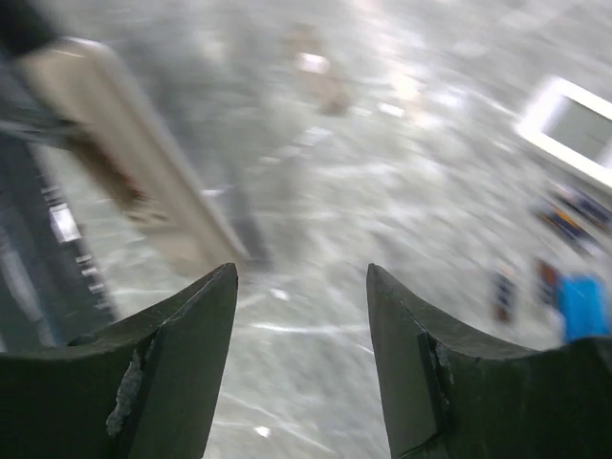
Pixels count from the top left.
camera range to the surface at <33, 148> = 0.298 metres.
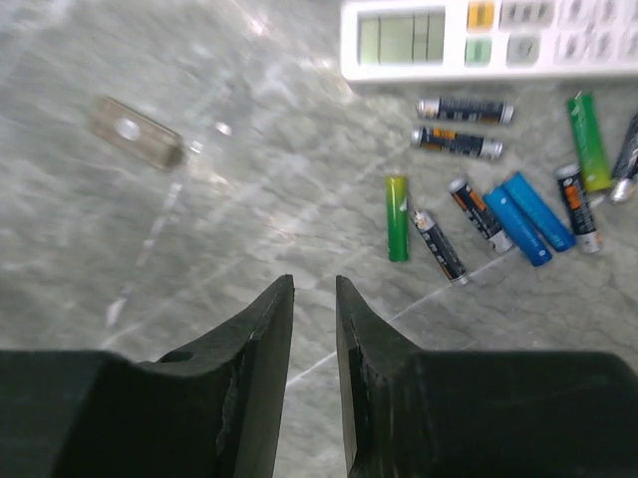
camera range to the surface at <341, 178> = 0.208 metres.
